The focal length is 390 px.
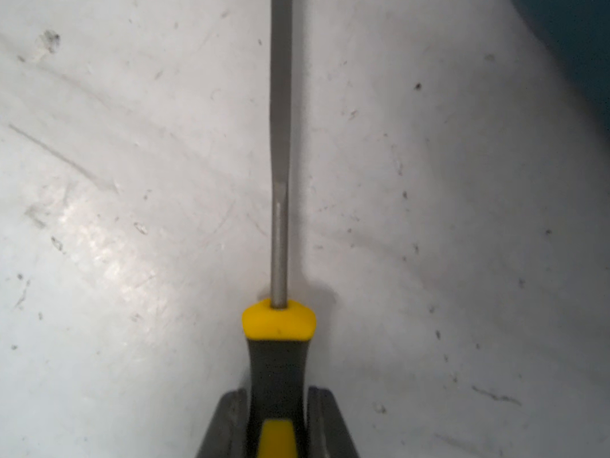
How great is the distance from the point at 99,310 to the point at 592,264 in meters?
0.126

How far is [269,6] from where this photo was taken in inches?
3.50

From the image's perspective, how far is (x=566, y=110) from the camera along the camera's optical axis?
10.0 centimetres

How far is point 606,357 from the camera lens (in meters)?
0.110

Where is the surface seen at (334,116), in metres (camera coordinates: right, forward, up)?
(0.007, 0.094, 0.026)

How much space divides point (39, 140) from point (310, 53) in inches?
2.71

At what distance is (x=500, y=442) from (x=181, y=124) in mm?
113

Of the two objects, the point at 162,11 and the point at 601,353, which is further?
the point at 601,353

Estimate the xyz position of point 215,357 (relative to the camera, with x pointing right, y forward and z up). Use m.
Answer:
(-0.023, 0.100, -0.030)

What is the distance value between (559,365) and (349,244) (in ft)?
0.208

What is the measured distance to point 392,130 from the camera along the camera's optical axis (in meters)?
0.096

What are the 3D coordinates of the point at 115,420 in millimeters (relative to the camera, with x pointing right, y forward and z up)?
(-49, 99, -45)

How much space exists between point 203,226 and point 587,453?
11.6cm

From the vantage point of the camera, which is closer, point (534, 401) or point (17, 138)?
point (17, 138)

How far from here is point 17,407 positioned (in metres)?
0.096

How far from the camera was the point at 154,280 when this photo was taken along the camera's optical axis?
0.312 feet

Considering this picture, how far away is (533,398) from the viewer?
10.9 centimetres

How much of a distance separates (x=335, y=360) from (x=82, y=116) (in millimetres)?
85

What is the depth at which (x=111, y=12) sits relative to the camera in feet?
0.280

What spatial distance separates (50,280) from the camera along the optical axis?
9.2cm

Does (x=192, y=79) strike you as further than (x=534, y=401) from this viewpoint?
No
